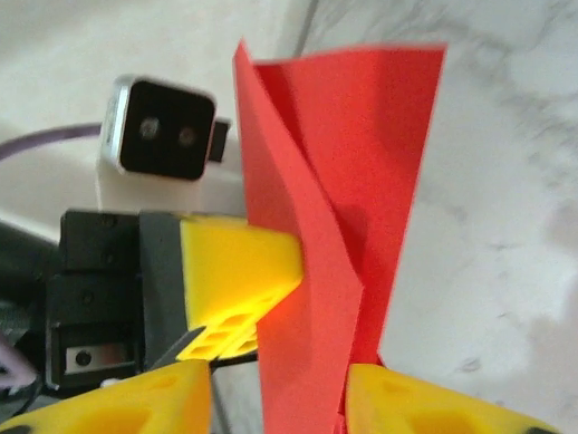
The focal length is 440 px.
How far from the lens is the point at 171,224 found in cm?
14.3

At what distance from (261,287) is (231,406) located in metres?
0.497

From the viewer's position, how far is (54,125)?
0.611 metres

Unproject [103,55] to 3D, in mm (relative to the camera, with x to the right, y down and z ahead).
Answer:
(-264, -229, 611)

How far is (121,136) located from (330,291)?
113mm

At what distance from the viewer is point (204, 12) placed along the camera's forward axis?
0.647 metres

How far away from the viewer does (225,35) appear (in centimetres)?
66.7

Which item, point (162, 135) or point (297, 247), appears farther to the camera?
point (162, 135)

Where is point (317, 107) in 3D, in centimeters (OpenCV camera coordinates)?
(0.9, -3.3, 13.4)

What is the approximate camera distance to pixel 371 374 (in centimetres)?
8.3

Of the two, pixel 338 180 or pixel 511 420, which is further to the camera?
pixel 338 180

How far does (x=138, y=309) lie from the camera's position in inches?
6.90

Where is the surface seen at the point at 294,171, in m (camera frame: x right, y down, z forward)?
(0.001, -0.014, 0.138)

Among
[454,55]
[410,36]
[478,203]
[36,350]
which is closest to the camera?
[36,350]

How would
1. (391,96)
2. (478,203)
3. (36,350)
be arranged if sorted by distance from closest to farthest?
(391,96), (36,350), (478,203)

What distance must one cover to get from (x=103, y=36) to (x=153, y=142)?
51.3 centimetres

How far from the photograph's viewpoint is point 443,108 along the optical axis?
33.1cm

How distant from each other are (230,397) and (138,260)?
0.458 meters

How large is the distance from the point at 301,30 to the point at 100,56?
31.2 centimetres

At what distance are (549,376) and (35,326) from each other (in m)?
0.255

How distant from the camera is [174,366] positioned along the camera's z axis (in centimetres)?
8.5

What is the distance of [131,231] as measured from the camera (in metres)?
0.179

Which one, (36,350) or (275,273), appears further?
(36,350)
